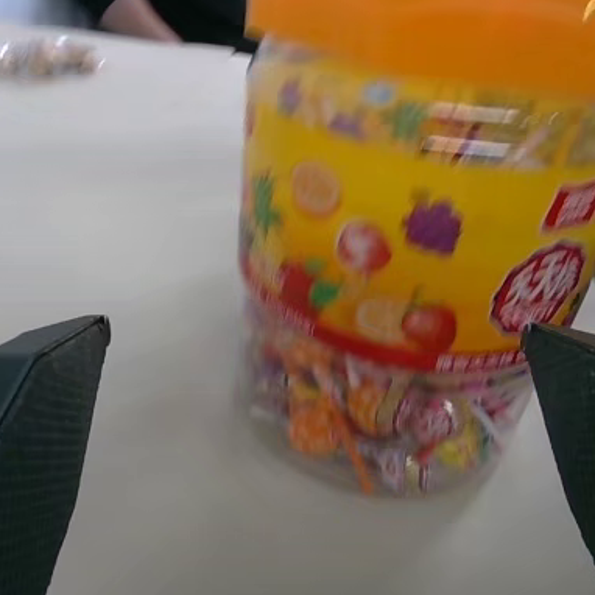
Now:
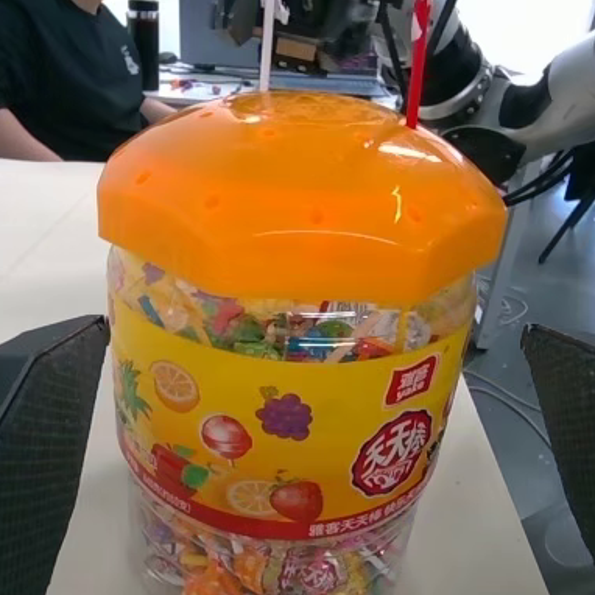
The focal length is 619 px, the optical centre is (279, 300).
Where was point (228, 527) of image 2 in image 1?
[351, 349]
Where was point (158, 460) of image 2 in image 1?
[286, 276]
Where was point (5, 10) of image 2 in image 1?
out of view
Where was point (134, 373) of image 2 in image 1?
[271, 181]
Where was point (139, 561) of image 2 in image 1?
[248, 396]
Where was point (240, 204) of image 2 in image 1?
out of view
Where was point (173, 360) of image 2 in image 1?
[317, 160]
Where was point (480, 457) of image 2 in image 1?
out of view
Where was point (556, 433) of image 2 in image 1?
on the gripper
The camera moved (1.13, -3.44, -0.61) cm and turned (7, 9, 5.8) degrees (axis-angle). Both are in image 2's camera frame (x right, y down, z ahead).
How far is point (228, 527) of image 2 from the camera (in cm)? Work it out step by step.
Same point in image 1: (351, 349)
Lens distortion: small
Without the rotation = (351, 349) rotated by (-7, -9, -5.8) degrees = (262, 423)
Parallax in y = 423 − 527 = -104 px
Pixels from centre = 423 − 300 = 123 px
Depth = (focal length × move down − pixels from centre × move ahead) / parallax = (619 × (-3.44) − 123 × (-0.61)) / (-104) = (-2129.36 − (-75.03)) / (-104) = -2054.33 / (-104) = 19.8 cm
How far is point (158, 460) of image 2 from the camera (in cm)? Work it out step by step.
Same point in image 1: (286, 276)
Lens distortion: small
Without the rotation = (286, 276) rotated by (-7, -9, -5.8) degrees = (189, 356)
Parallax in y = 356 − 460 = -104 px
Pixels from centre = 356 − 300 = 56 px
Depth = (focal length × move down − pixels from centre × move ahead) / parallax = (619 × (-3.44) − 56 × (-0.61)) / (-104) = (-2129.36 − (-34.16)) / (-104) = -2095.2 / (-104) = 20.1 cm
